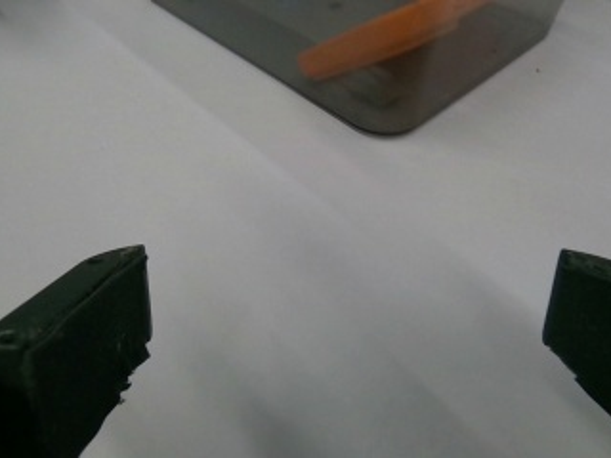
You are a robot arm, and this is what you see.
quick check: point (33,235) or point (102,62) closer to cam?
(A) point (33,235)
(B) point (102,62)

A

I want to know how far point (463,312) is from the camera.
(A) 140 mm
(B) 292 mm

A

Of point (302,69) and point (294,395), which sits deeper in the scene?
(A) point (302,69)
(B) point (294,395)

A

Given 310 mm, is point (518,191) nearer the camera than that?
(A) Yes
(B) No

A

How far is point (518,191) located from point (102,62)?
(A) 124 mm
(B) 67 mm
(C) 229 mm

C

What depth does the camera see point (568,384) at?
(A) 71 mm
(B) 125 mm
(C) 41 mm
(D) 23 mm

B

